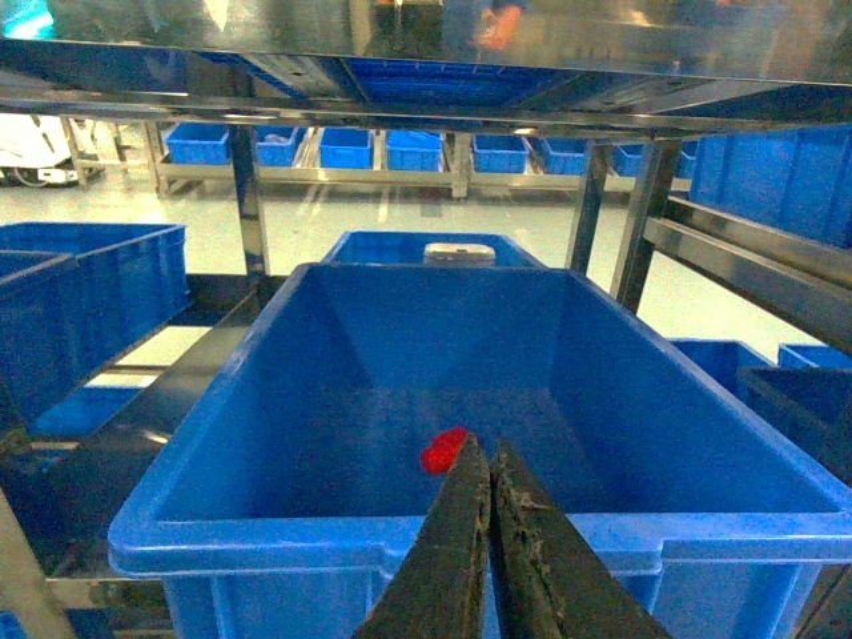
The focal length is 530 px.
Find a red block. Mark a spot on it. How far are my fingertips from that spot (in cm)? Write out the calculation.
Where the fingertips would meet: at (483, 449), depth ~ 10.1 cm
Red block: at (445, 449), depth ~ 54.1 cm
Ahead = object depth - fingertip depth = 54.1 - 10.1 = 44.0 cm
Right of the fingertips ~ 0.0 cm
Down from the fingertips ~ 9.9 cm
Total distance = sqrt(ahead**2 + right**2 + down**2) = sqrt(44.0**2 + 0.0**2 + 9.9**2) = 45.1 cm
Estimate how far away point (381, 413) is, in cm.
66.2
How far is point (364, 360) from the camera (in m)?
0.708
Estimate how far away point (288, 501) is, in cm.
50.1
